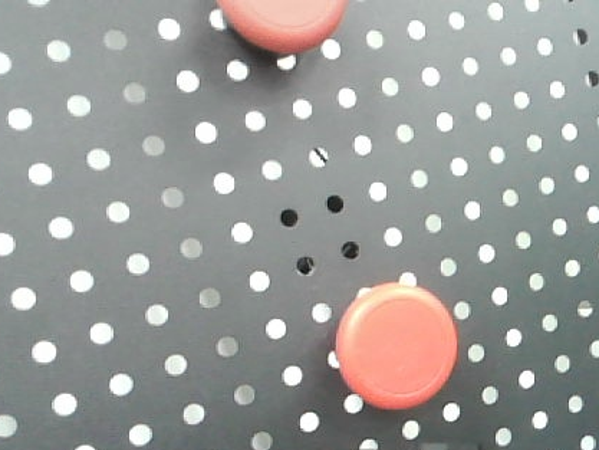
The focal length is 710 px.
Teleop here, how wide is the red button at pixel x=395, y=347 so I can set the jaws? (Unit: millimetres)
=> Something like 39 mm.
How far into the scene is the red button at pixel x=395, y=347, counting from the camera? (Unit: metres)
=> That's 0.221 m.
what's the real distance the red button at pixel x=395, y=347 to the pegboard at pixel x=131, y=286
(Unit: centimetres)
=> About 8.2 cm apart.
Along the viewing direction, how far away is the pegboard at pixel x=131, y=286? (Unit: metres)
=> 0.215 m, roughly.
